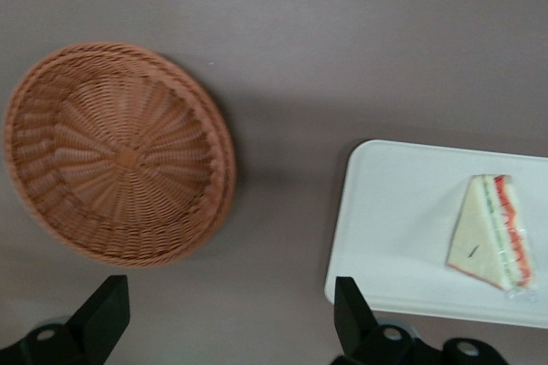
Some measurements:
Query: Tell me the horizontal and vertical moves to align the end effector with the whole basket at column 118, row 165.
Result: 18.0 cm to the left, 0.4 cm up
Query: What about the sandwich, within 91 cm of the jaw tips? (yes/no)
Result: yes
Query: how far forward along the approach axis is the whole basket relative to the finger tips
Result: 32.0 cm
